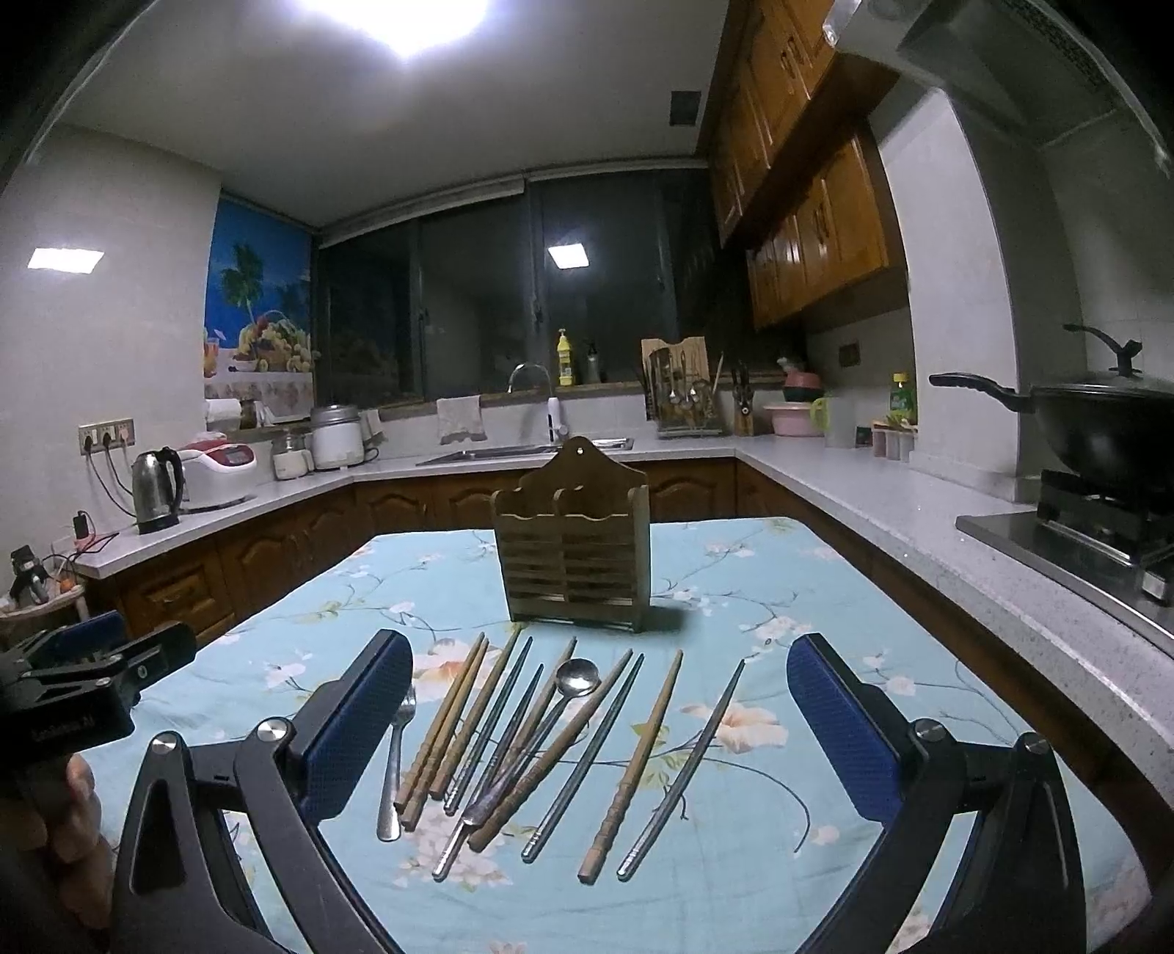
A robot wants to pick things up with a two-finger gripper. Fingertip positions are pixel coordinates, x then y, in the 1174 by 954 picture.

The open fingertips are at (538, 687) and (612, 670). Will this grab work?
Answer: Yes

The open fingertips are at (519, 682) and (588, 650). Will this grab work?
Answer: No

